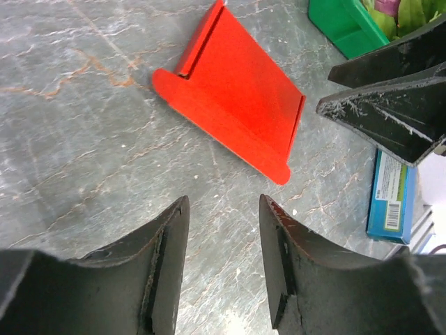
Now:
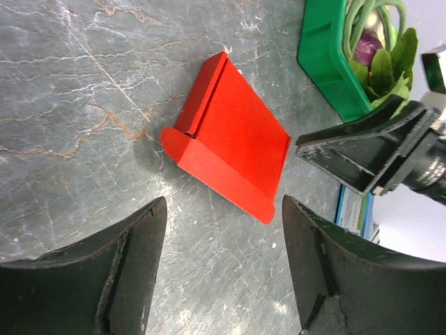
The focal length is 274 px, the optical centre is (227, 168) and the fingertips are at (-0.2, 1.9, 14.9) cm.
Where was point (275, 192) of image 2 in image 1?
[289, 152]
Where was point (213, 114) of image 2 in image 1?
[209, 60]
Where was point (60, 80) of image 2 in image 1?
[37, 22]
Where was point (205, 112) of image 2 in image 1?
[200, 56]
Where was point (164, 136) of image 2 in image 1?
[155, 78]
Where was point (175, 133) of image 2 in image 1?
[166, 74]
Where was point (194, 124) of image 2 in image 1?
[187, 65]
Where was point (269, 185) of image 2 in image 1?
[282, 144]
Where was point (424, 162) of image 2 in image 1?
out of view
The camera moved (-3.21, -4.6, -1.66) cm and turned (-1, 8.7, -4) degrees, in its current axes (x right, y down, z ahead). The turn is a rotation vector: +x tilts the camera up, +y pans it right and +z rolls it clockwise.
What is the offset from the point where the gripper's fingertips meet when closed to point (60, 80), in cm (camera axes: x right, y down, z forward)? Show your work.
In image 1: (37, 22)
Lens distortion: small
Corrected for the turn = (37, 22) rotated by (1, -8.7, 4) degrees = (-22, -20)
Parallax in y = -20 - 80 = -100 px
Pixels from centre = -20 - 168 = -188 px
Depth = (focal length * move down - pixels from centre * move ahead) / parallax = (274 * (-4.6) - (-188) * (-1.66)) / (-100) = (-1260.4 - 312.08) / (-100) = -1572.48 / (-100) = 15.7 cm
Right of the camera = (x - centre x) * depth / focal length = (60 - 227) * 15.7 / 274 = -9.6 cm
Down from the camera = (y - centre y) * depth / focal length = (80 - 168) * 15.7 / 274 = -5.0 cm
From the fingertips = (right, down, depth) - fingertips = (-9.6, -5.0, 15.7) - (-0.2, 1.9, 14.9) = (-9.4, -6.9, 0.8) cm
Would the fingertips close on that exact spot? no
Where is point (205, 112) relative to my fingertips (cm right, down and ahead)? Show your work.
In image 1: (200, 56)
Lens distortion: small
Corrected for the turn = (200, 56) rotated by (1, -8.7, 4) degrees = (165, 44)
Parallax in y = 44 - 112 = -68 px
Pixels from centre = 44 - 168 = -124 px
Depth = (focal length * move down - pixels from centre * move ahead) / parallax = (274 * (-4.6) - (-124) * (-1.66)) / (-68) = (-1260.4 - 205.84) / (-68) = -1466.24 / (-68) = 21.6 cm
Right of the camera = (x - centre x) * depth / focal length = (205 - 227) * 21.6 / 274 = -1.7 cm
Down from the camera = (y - centre y) * depth / focal length = (112 - 168) * 21.6 / 274 = -4.4 cm
From the fingertips = (right, down, depth) - fingertips = (-1.7, -4.4, 21.6) - (-0.2, 1.9, 14.9) = (-1.5, -6.3, 6.7) cm
Would the fingertips close on that exact spot? no
